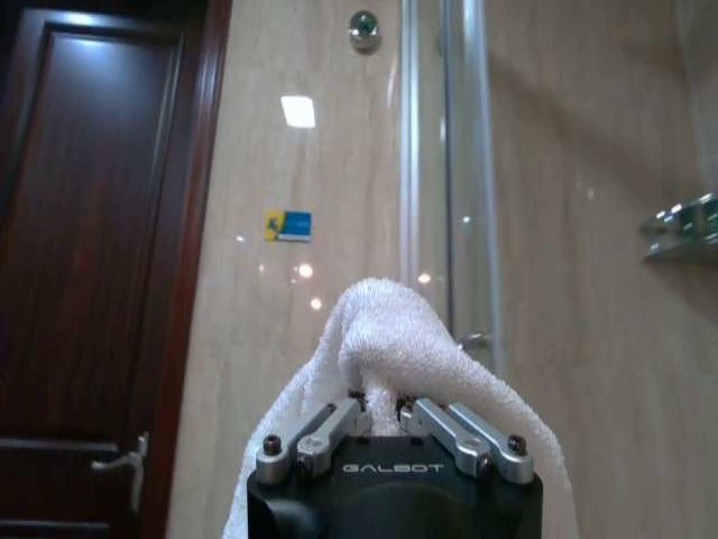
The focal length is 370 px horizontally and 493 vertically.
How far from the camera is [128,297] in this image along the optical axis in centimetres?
105.1

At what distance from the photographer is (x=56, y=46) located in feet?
3.99

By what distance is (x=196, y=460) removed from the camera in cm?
87.2

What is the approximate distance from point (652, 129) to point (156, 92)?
4.911 ft

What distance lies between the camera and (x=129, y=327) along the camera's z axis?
103.4 centimetres

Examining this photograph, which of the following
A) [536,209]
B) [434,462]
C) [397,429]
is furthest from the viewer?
[536,209]

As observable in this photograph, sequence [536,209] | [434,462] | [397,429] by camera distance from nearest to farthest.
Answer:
[434,462], [397,429], [536,209]

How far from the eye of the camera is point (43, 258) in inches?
42.06

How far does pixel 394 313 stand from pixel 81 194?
1.28 metres

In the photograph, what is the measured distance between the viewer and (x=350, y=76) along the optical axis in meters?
1.10

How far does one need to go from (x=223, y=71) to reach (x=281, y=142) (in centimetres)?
25.6

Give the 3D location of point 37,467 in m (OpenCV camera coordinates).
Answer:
(-0.850, 0.376, 0.961)

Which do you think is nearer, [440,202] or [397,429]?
[397,429]

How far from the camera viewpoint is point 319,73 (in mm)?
1102

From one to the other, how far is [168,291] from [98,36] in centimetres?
73.8

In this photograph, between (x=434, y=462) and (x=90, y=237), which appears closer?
(x=434, y=462)

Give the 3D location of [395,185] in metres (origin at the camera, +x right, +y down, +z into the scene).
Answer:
(0.096, -0.191, 1.028)

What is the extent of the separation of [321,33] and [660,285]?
1.09 metres

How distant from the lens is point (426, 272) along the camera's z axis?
0.95 metres

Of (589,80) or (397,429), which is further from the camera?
(589,80)

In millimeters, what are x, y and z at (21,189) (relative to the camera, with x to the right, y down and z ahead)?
(-1029, -199, 1108)

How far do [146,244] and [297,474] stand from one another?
1145 millimetres

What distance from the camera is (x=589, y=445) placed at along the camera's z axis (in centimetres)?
86.0
